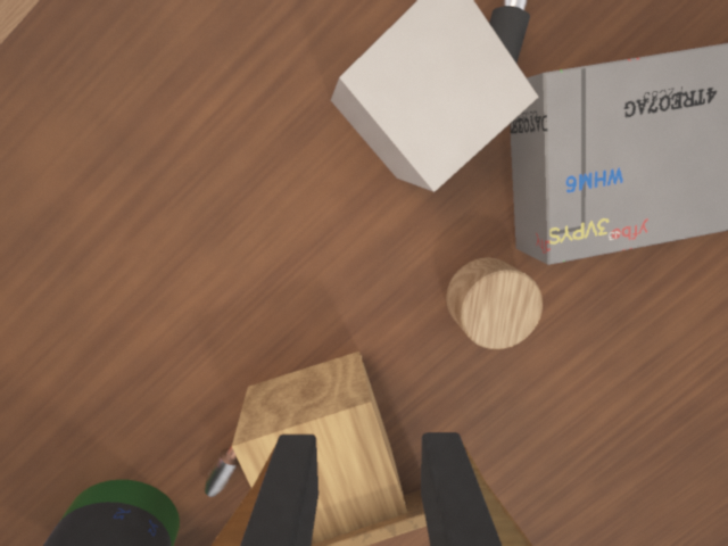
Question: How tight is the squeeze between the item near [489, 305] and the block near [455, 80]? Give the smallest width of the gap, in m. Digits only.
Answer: 0.055

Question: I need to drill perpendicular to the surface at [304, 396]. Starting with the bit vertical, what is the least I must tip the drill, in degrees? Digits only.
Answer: 90

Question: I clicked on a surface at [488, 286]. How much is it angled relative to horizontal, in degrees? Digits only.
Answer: 1

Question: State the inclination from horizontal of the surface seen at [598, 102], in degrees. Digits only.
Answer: 0

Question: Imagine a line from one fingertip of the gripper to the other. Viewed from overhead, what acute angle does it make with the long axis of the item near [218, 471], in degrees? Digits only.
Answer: 59

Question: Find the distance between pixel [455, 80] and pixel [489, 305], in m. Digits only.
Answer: 0.103

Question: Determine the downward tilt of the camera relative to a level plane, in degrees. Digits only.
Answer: 72

